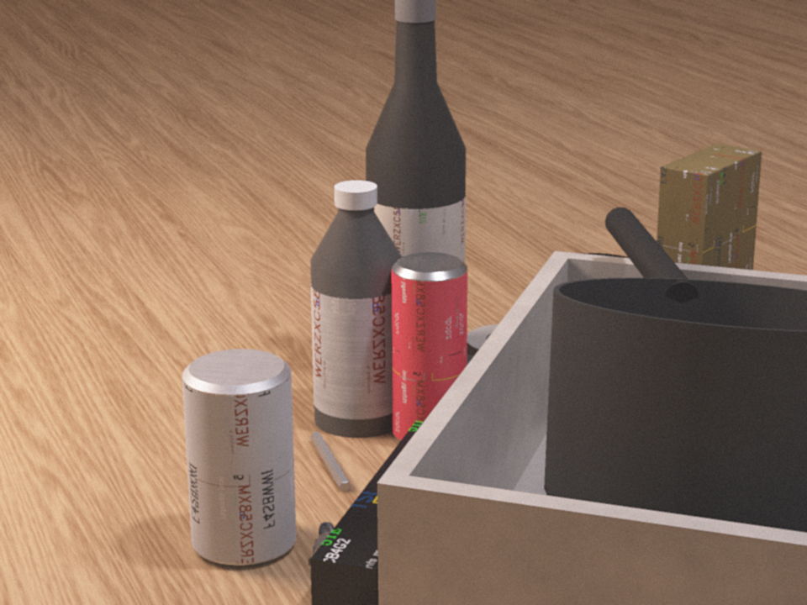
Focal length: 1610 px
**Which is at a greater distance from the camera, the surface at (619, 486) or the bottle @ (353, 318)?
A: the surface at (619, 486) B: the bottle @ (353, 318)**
B: the bottle @ (353, 318)

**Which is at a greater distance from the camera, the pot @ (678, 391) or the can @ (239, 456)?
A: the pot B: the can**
B: the can

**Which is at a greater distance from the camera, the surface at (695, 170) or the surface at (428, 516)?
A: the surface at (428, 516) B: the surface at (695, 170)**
B: the surface at (695, 170)

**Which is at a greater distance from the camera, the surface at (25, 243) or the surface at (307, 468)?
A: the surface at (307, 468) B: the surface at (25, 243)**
B: the surface at (25, 243)

